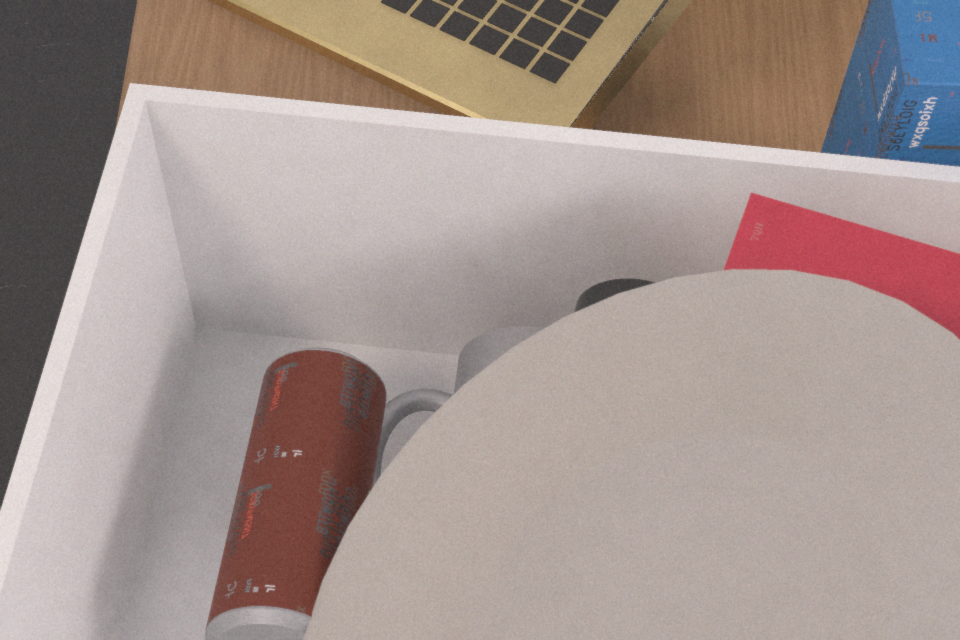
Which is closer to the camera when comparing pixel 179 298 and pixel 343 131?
pixel 343 131

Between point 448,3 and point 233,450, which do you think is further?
point 448,3

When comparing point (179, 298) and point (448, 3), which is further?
point (448, 3)

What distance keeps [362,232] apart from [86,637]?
20.4 cm

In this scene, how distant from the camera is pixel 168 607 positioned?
2.305ft

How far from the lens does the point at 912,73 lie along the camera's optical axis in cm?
61.9

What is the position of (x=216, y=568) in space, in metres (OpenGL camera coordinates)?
(-0.117, -0.110, -0.713)

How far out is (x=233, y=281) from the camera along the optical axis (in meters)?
0.745

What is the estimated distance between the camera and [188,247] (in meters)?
0.726

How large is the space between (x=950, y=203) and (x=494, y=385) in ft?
0.647

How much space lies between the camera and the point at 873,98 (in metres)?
0.664

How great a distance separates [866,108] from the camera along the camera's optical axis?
676mm

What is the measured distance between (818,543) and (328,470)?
0.663ft

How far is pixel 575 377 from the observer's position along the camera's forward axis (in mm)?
601

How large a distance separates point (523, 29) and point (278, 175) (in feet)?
0.832

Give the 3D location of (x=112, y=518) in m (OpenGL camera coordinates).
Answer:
(-0.151, -0.081, -0.661)

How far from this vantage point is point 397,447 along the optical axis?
2.457 ft
